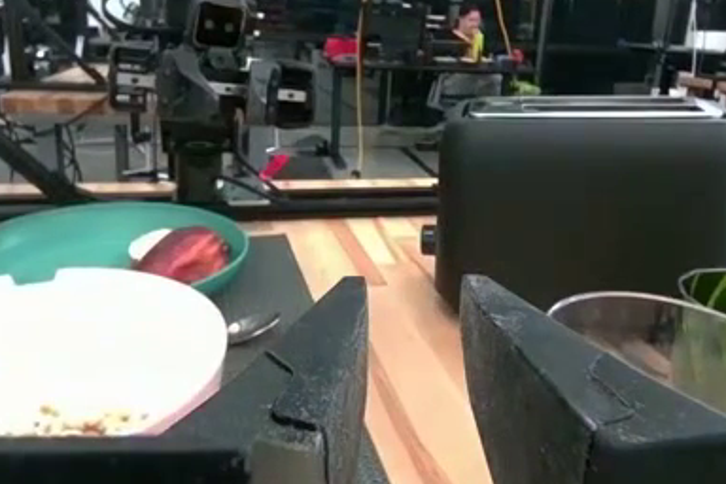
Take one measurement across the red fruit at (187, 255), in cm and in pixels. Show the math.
Actual span ≈ 6.4 cm
Edges: (146, 255), (227, 255)
Apparent span = 227 - 146 = 81 px
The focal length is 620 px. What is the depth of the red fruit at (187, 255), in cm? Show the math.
Distance from the camera = focal length × actual span / apparent span = 620 × 6.4 / 81 = 49.0 cm
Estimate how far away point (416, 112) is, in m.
4.707
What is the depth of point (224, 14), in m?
0.557
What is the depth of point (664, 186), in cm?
48.4
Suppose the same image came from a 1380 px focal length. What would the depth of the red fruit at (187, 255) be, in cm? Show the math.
Distance from the camera = focal length × actual span / apparent span = 1380 × 6.4 / 81 = 109.0 cm
